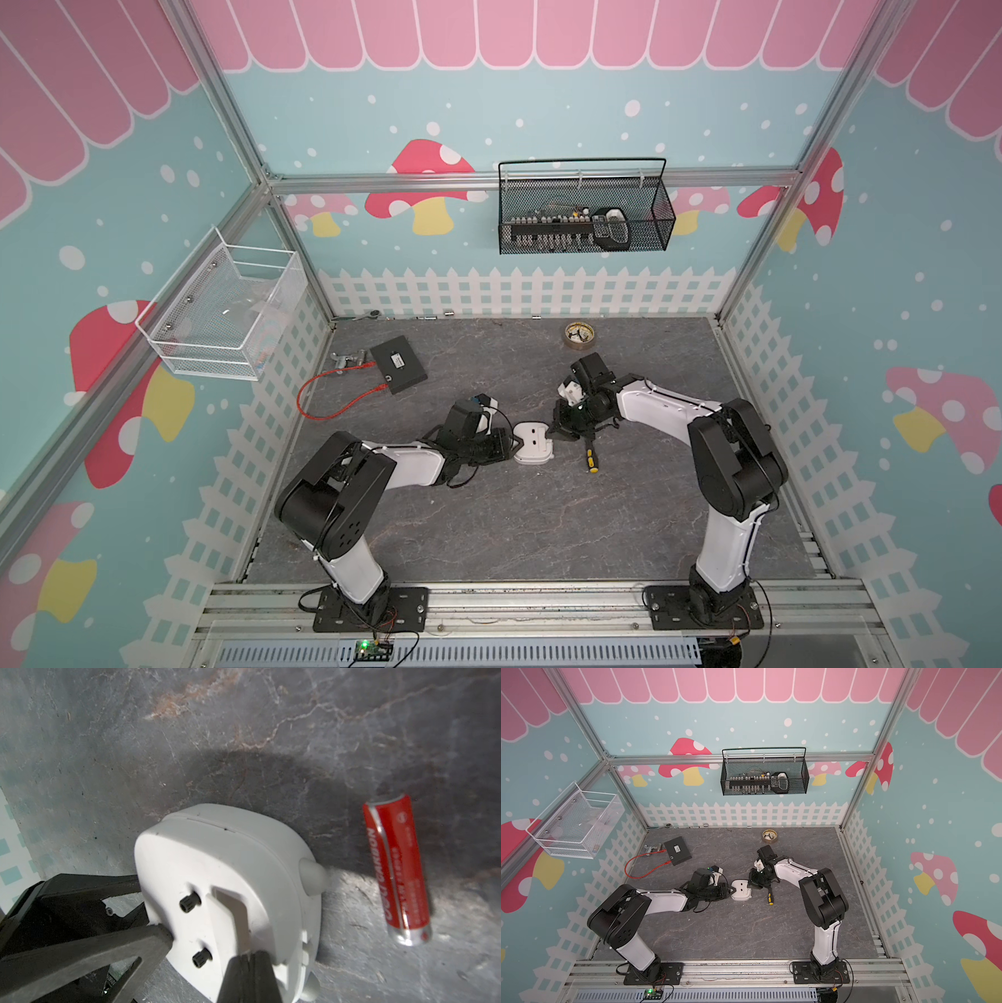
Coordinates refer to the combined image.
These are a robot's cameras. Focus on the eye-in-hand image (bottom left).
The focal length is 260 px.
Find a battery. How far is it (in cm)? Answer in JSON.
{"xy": [399, 869], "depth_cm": 8.2}
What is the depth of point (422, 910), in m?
0.084
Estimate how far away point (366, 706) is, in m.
0.083
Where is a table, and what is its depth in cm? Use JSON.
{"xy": [405, 704], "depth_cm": 7.7}
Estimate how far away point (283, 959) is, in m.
0.101
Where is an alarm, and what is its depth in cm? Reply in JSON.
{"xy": [224, 865], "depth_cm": 9.6}
